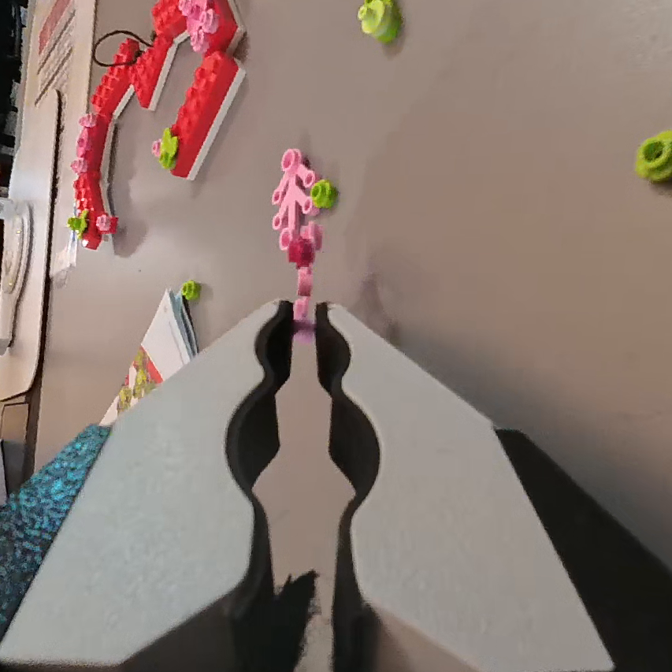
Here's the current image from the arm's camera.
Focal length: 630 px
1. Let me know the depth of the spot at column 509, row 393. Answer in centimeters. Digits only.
12.4
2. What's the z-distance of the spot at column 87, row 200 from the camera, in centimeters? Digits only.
32.8
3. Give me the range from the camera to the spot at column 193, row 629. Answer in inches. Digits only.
2.5
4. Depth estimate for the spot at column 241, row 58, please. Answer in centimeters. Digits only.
23.5
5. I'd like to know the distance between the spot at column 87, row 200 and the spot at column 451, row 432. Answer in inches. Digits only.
11.3
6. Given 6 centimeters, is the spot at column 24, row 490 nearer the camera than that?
no
